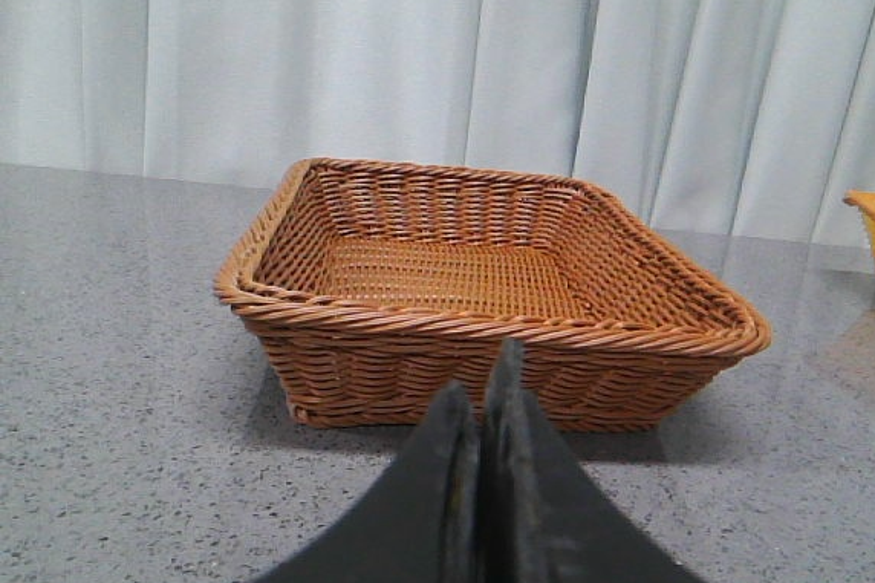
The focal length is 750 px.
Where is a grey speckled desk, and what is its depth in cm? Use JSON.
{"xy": [124, 400], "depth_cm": 33.6}
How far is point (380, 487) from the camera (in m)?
0.087
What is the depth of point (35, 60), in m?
0.709
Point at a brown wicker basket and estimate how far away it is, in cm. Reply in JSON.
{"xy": [490, 329], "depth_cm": 29.1}
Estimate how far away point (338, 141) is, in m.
0.758
